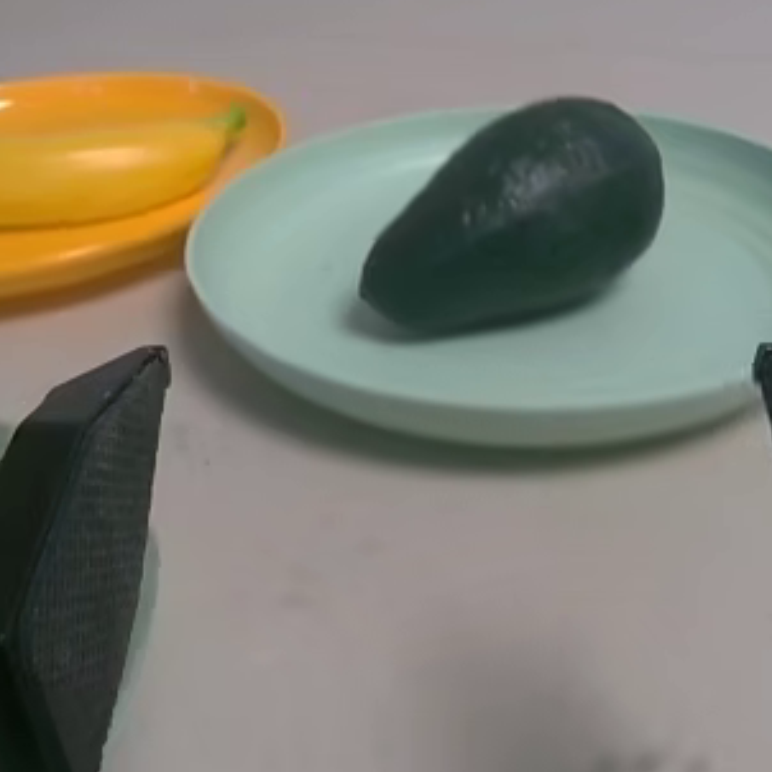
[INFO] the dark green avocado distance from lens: 10 inches.
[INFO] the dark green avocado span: 3 inches.
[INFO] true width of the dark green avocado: 2 inches.
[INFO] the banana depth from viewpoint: 13 inches.
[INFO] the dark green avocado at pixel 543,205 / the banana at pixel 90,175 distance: 7 inches.
